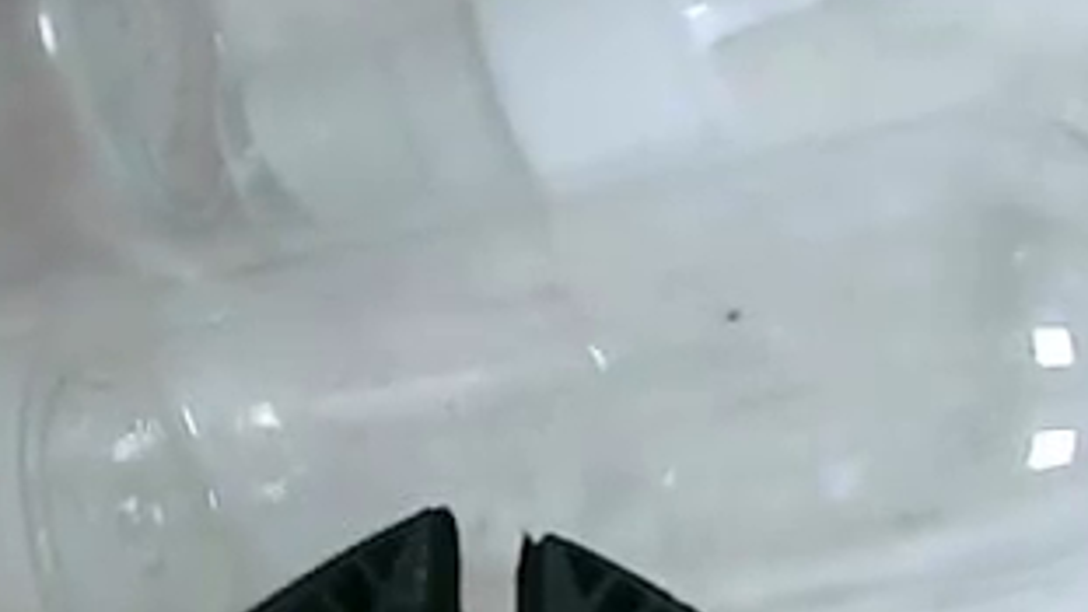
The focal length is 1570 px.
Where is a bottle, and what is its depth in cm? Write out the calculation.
Pixel: (932, 354)
Opposite edges: (674, 176), (751, 606)
Apparent span = sqrt((751 - 674)^2 + (606 - 176)^2) = 437 px
Real span: about 4.7 cm
Distance from the camera = focal length * real span / apparent span = 1570 * 4.7 / 437 = 16.9 cm
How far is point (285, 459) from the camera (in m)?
0.16
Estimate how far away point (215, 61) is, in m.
0.15
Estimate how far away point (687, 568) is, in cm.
16.4
